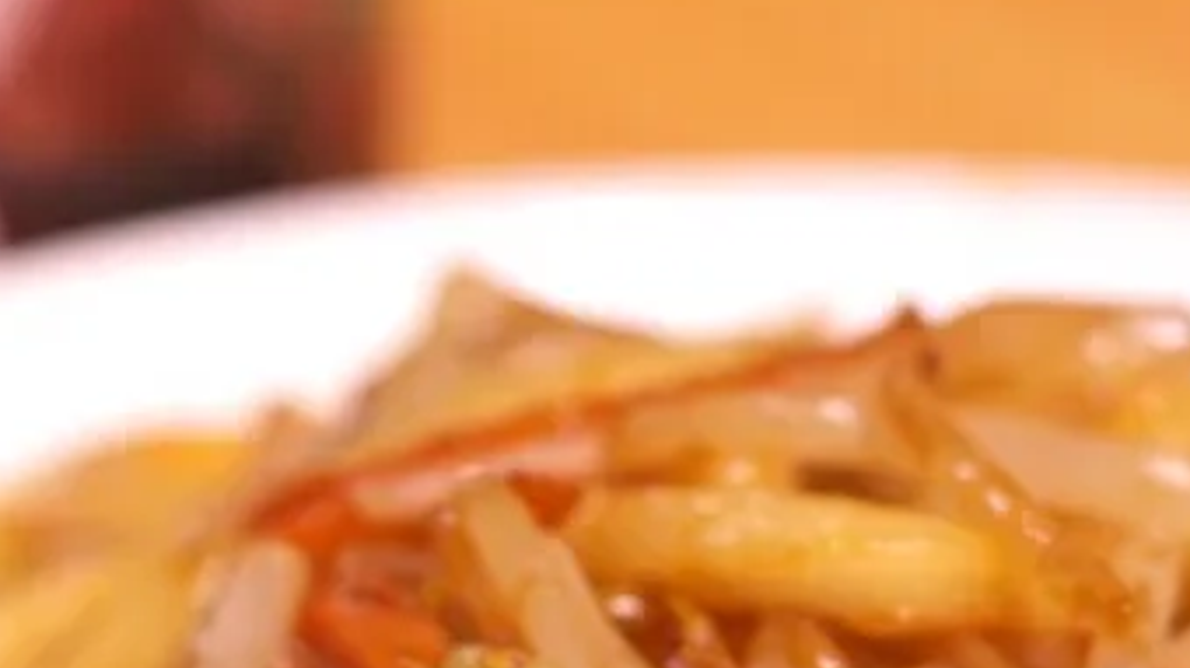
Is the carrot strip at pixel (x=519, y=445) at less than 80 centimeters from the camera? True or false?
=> True.
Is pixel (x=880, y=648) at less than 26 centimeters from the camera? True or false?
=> False.
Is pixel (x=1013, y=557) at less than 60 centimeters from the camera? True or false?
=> True.
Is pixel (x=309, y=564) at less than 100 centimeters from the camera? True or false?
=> True.
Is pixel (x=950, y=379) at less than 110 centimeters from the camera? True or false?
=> True.
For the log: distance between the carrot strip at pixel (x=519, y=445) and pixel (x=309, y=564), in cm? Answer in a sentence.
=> The vector from the carrot strip at pixel (x=519, y=445) to pixel (x=309, y=564) has a length of 1.7 centimeters.
